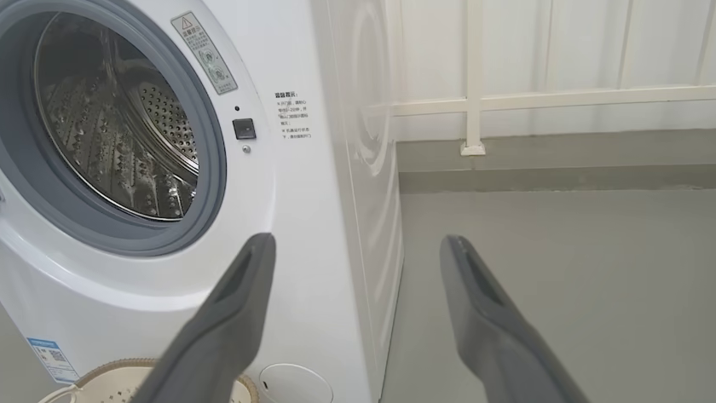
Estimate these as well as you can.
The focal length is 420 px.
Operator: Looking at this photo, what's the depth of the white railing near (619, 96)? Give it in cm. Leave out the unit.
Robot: 118.0
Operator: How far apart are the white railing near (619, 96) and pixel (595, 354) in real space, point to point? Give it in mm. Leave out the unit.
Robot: 803
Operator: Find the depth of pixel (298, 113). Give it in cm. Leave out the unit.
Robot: 39.8
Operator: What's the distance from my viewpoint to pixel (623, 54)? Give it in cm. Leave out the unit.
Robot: 111.8
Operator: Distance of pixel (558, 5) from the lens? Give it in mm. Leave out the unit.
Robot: 1144
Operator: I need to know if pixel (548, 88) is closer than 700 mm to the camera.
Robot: No
